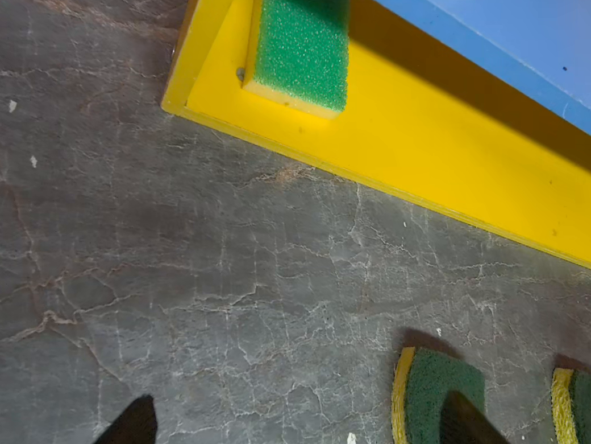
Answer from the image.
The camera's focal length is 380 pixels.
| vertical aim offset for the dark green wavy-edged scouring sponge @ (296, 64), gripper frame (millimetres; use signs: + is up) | 46 |
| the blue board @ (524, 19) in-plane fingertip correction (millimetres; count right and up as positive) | 103, 76 |
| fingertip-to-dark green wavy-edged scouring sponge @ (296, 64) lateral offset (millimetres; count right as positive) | -1 |
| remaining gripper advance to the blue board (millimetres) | 128 |
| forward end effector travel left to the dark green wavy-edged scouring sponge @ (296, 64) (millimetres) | 197 |
